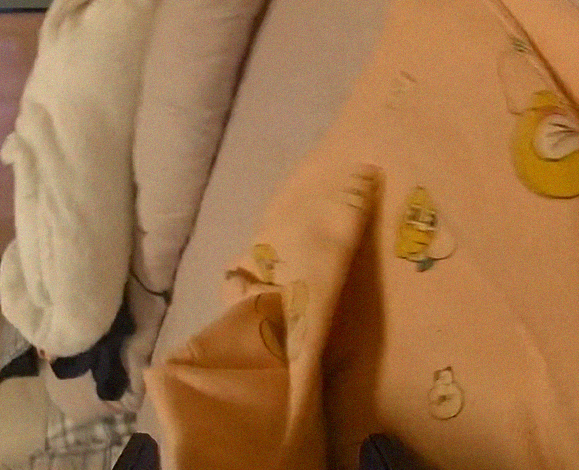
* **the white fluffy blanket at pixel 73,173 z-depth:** 16.8 in
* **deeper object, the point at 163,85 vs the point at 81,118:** the point at 81,118
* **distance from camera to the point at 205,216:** 16.0 in
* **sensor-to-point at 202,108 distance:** 14.5 in
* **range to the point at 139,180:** 17.7 in
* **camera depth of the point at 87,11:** 16.2 in
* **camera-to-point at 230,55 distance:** 12.9 in
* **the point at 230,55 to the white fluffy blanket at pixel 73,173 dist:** 9.1 in
